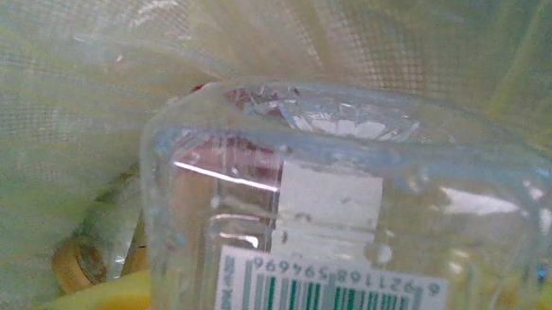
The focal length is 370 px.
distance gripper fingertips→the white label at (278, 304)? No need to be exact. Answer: 0.05 meters.
